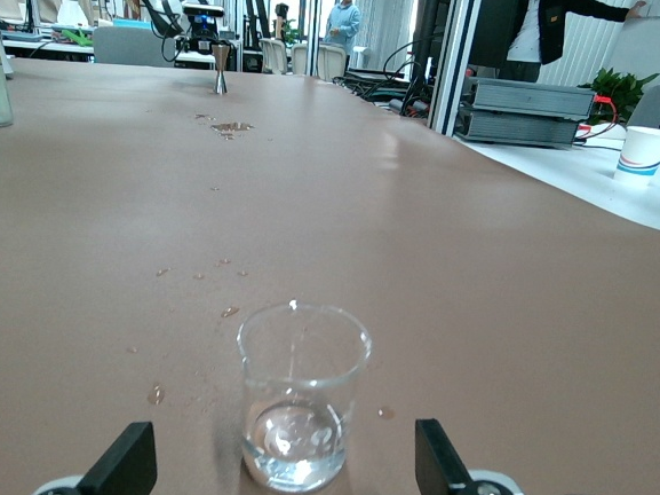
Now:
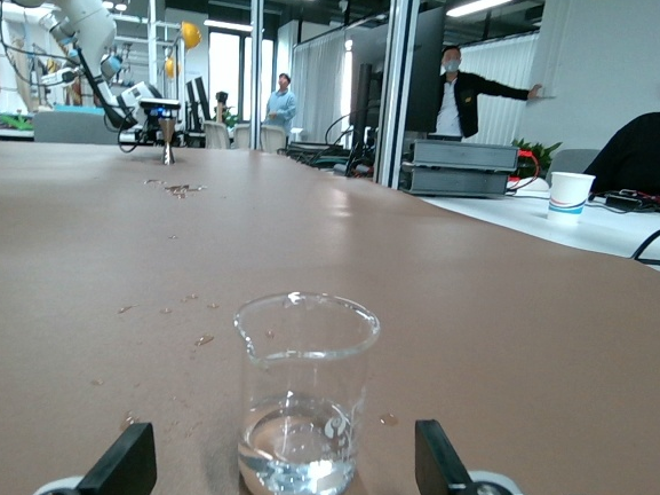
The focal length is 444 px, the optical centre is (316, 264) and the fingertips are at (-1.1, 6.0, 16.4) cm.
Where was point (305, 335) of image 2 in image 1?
[302, 351]
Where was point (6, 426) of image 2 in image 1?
[53, 390]
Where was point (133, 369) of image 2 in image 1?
[163, 338]
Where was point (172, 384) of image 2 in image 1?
[196, 357]
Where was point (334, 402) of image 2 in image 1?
[328, 404]
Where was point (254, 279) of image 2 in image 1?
[286, 243]
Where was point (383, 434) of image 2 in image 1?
[378, 427]
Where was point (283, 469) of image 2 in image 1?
[276, 460]
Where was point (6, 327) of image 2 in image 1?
[58, 285]
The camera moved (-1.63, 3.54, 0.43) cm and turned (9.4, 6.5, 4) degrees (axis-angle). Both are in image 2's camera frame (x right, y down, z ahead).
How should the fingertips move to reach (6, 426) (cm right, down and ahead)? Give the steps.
Same point in image 1: (53, 390)
Lens distortion: small
Corrected for the turn = (53, 390) rotated by (-9.4, -6.5, -4) degrees = (-29, 511)
Disparity in y = 511 - 426 = 85 px
Pixels from centre = 511 - 264 = 247 px
Depth = (focal length · move down - pixels from centre · move ahead) / disparity = (444 · 3.54 - 247 · 0.43) / 85 = (1571.76 - 106.21) / 85 = 1465.55 / 85 = 17.2 cm
Right of the camera ≈ -12.2 cm
Down from the camera ≈ 6.4 cm
Offset = (right, down, depth) - fingertips = (-12.2, 6.4, 17.2) - (-1.1, 6.0, 16.4) = (-11.1, 0.4, 0.8) cm
Would closing now pinch that exact spot? no
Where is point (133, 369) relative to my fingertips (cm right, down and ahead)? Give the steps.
Same point in image 1: (163, 338)
Lens distortion: small
Corrected for the turn = (163, 338) rotated by (-9.4, -6.5, -4) degrees = (104, 435)
Disparity in y = 435 - 369 = 66 px
Pixels from centre = 435 - 264 = 171 px
Depth = (focal length · move down - pixels from centre · move ahead) / disparity = (444 · 3.54 - 171 · 0.43) / 66 = (1571.76 - 73.53) / 66 = 1498.23 / 66 = 22.7 cm
Right of the camera = (x - centre x) · depth / focal length = (133 - 316) · 22.7 / 444 = -9.4 cm
Down from the camera = (y - centre y) · depth / focal length = (369 - 264) · 22.7 / 444 = 5.4 cm
Offset = (right, down, depth) - fingertips = (-9.4, 5.4, 22.7) - (-1.1, 6.0, 16.4) = (-8.3, -0.6, 6.3) cm
Would closing now pinch that exact spot? no
